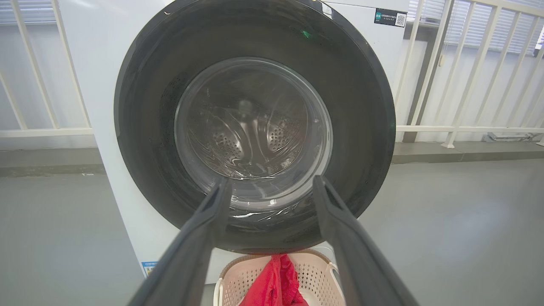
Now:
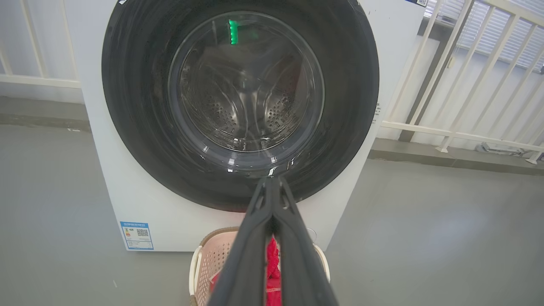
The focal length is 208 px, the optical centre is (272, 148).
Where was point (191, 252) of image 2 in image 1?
[211, 285]
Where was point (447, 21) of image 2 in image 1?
[431, 22]
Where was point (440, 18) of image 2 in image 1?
[424, 20]
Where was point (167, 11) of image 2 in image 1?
[168, 69]
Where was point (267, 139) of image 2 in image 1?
[272, 163]
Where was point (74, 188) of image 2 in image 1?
[92, 232]
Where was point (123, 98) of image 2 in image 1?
[136, 150]
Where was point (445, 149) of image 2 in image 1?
[451, 145]
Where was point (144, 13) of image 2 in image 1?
[147, 74]
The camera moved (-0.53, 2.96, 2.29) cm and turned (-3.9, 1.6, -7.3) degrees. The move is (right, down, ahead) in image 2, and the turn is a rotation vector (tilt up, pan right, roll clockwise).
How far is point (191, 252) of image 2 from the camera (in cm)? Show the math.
Match in image 1: (211, 285)
Lens distortion: small
Without the rotation = (211, 285) rotated by (3.9, -1.6, 7.3) degrees = (192, 258)
Disparity in y = 258 - 252 = 6 px, too small to triangulate
Estimated depth ~ 59.2 cm
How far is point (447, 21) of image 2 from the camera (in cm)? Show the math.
Match in image 1: (431, 22)
Lens distortion: too large to triangulate
Estimated depth ~ 120.2 cm
